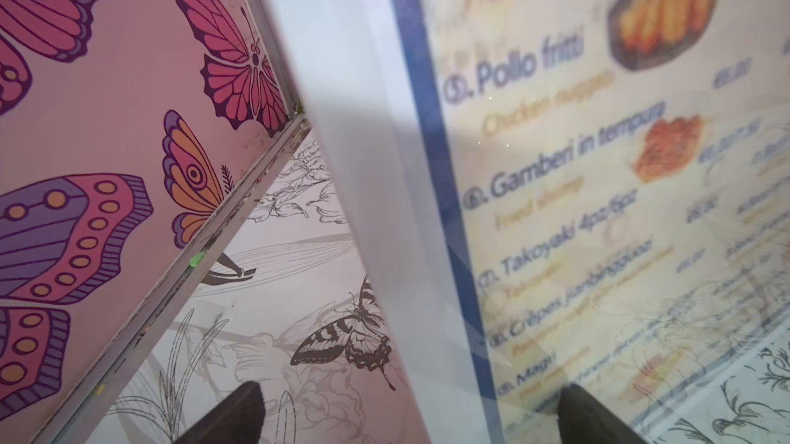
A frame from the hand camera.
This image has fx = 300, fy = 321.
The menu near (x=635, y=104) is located 9.4cm from the end effector's fingertips.
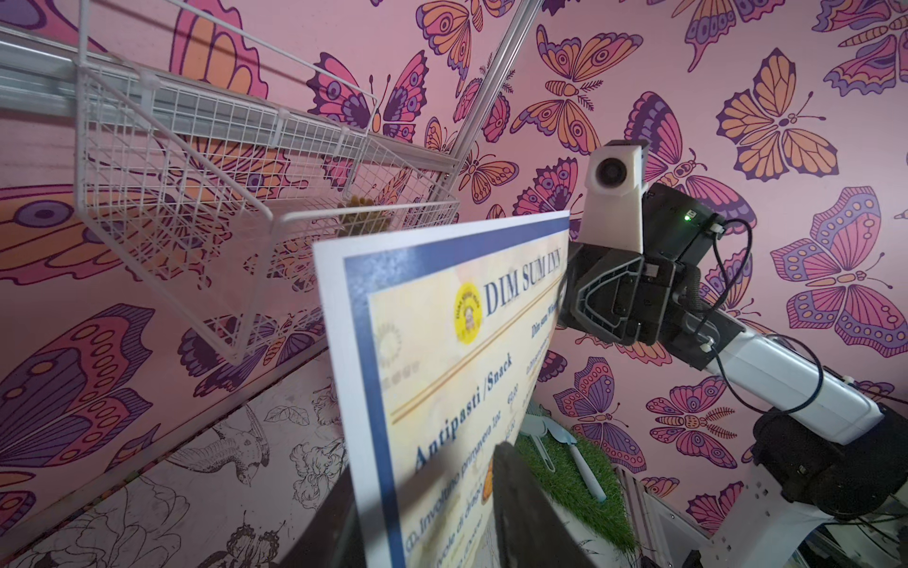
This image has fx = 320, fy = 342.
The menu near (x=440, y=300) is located 4.9cm from the end effector's fingertips.
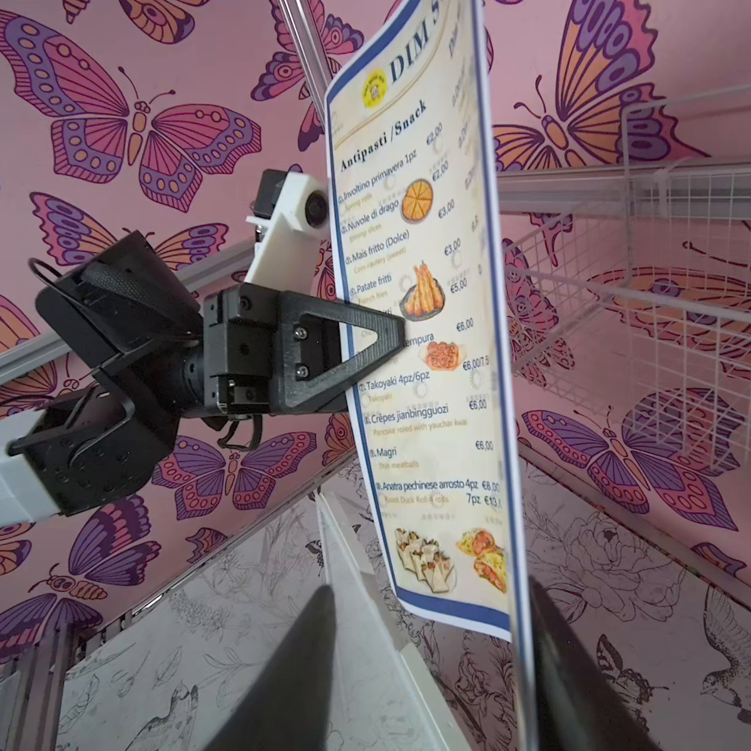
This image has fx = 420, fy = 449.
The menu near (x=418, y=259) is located 16.4cm from the end effector's fingertips.
